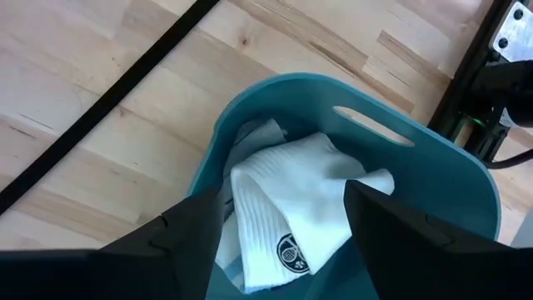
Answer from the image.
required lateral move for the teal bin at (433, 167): Right.
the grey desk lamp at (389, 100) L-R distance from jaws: Not in frame.
